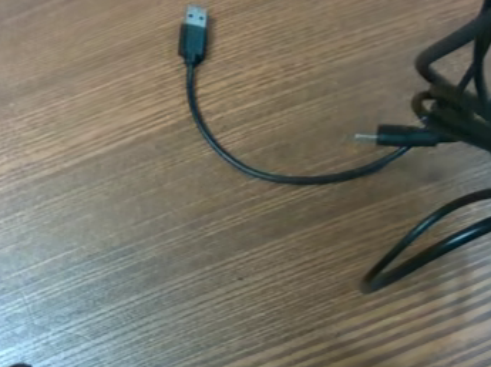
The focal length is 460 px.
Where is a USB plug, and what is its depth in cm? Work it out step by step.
Location: (194, 29)
Endpoints: (192, 6), (192, 66)
Apparent size = 66 - 6 = 60 px
Real size ≈ 3.5 cm
Depth = focal length × real size / apparent size = 460 × 3.5 / 60 = 26.8 cm
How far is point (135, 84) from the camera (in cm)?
25.5
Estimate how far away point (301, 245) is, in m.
0.223
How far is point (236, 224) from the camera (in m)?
0.228
